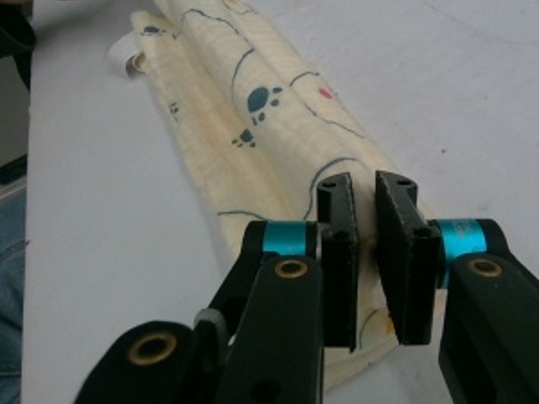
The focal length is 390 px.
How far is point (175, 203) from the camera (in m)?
0.191
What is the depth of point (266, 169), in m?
0.181
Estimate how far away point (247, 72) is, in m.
0.185
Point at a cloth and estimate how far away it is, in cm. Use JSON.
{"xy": [268, 133], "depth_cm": 16.0}
